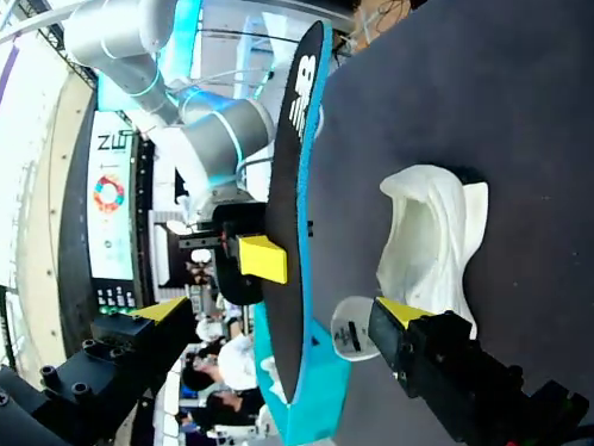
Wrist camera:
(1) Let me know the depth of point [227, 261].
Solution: ~9.9 inches.
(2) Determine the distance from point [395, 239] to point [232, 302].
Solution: ~7.7 inches.
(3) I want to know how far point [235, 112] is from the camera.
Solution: ~13.9 inches.
